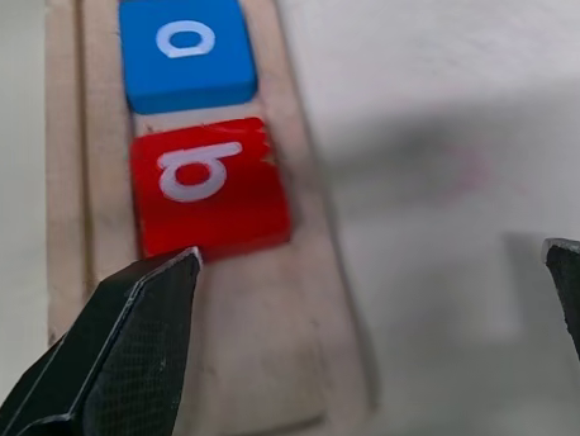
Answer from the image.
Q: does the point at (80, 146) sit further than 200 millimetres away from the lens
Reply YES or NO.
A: NO.
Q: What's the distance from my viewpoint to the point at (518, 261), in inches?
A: 4.7 inches.
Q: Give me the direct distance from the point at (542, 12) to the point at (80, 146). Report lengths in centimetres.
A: 14.3 centimetres.
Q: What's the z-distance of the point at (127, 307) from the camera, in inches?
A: 2.8 inches.
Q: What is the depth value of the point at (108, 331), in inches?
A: 2.6 inches.
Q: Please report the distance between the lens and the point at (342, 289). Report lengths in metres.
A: 0.113 metres.
